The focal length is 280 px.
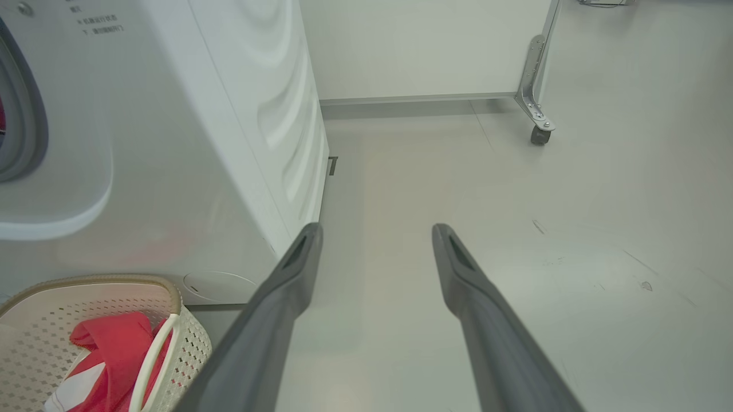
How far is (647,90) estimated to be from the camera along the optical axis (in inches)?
35.56

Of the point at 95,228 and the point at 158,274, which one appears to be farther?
the point at 158,274

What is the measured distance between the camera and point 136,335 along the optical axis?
35.6 cm

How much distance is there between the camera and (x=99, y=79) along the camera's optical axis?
18.4 centimetres

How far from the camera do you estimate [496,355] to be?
59 mm

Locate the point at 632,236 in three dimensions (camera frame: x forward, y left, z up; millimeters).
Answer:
(502, -499, -58)

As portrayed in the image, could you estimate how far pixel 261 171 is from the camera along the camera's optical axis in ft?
1.009

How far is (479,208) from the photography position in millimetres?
584

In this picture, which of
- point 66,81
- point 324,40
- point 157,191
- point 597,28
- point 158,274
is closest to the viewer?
point 66,81

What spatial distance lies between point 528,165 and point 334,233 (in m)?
0.494

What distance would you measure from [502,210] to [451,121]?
0.383 m

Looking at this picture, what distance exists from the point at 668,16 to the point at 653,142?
1.713 m

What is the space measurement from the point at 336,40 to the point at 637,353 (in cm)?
83.2

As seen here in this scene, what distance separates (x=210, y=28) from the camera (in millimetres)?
220

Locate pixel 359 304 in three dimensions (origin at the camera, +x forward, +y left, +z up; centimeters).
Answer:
(45.2, 0.6, -16.0)

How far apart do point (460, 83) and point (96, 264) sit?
0.848 meters

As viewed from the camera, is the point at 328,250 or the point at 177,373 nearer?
the point at 177,373

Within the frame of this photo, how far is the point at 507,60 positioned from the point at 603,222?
0.458 m

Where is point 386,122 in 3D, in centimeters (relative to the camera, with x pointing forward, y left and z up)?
(86.7, -7.2, 25.2)

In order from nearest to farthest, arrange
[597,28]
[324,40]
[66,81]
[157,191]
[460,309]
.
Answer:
[460,309] → [66,81] → [157,191] → [324,40] → [597,28]

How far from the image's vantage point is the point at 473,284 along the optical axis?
75 mm

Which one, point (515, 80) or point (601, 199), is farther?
point (515, 80)

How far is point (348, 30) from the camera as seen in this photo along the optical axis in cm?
68.2
